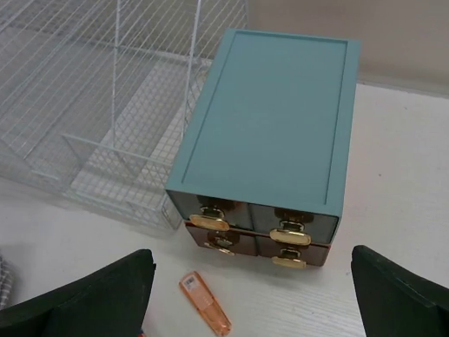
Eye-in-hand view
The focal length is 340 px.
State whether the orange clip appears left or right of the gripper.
Left
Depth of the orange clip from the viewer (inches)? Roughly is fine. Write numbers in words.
Sixteen inches
